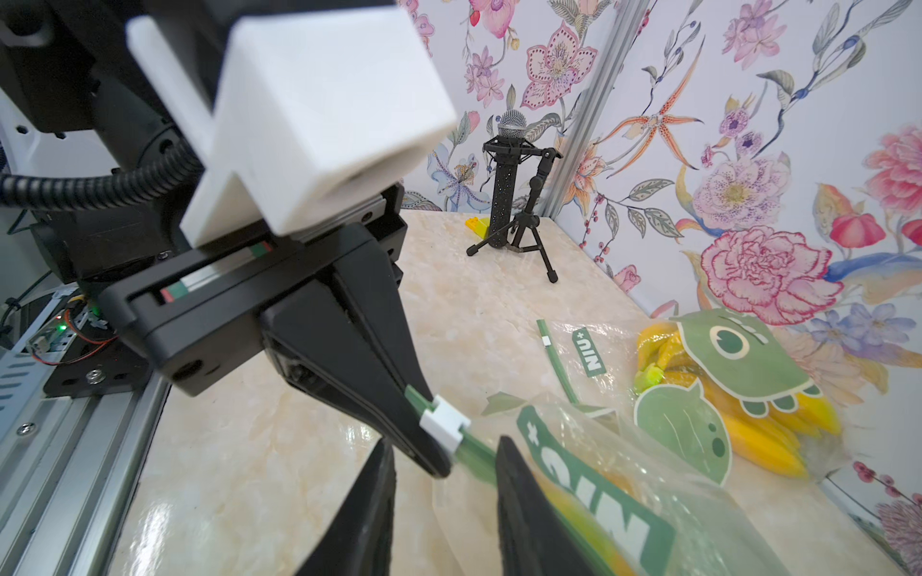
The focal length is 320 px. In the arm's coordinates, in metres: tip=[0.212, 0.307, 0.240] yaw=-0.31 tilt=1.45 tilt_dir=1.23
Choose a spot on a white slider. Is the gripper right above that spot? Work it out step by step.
White slider: pixel (445, 425)
Where the gripper would land: (441, 484)
Offset right in the picture ≈ -0.002 m
Offset up in the picture ≈ 0.011 m
Picture right, in the arm's axes = (cos(yaw), sin(yaw)) = (cos(-0.31), sin(-0.31)) = (0.952, -0.305)
Picture up, in the arm's axes = (-sin(yaw), cos(yaw)) = (0.305, 0.952)
Move = offset right × picture right + offset up × picture up = -0.002 × (0.952, -0.305) + 0.011 × (0.305, 0.952) = (0.001, 0.011) m
Goal = tip + move = (0.212, 0.307) + (0.001, 0.011) = (0.213, 0.318) m
Length of the move = √(0.001² + 0.011²) = 0.011 m
Lined up (within 0.02 m)? 0.011 < 0.02, so yes
